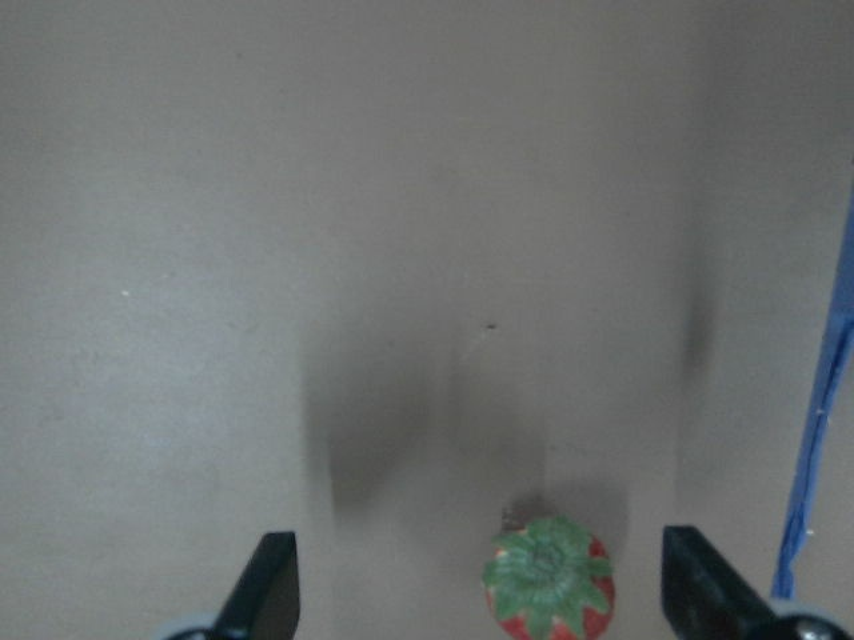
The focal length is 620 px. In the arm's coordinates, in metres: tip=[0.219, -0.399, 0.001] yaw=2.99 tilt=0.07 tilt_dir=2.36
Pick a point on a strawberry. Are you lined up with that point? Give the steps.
Strawberry: at (547, 579)
Spot straight below the gripper: (472, 531)
Error right in the picture ≈ 0.016 m
Error up in the picture ≈ -0.003 m
Picture right, in the arm's axes = (cos(yaw), sin(yaw)) = (cos(2.99), sin(2.99)) = (-0.989, 0.151)
Picture up, in the arm's axes = (-sin(yaw), cos(yaw)) = (-0.151, -0.989)
Move = error right * picture right + error up * picture up = 0.016 * (-0.989, 0.151) + (-0.003) * (-0.151, -0.989) = (-0.015, 0.005) m
Goal = tip + move = (0.219, -0.399) + (-0.015, 0.005) = (0.204, -0.394) m
Length of the move = sqrt((-0.015)^2 + 0.005^2) = 0.016 m
Lined up (within 0.02 m)? 0.016 < 0.02, so yes
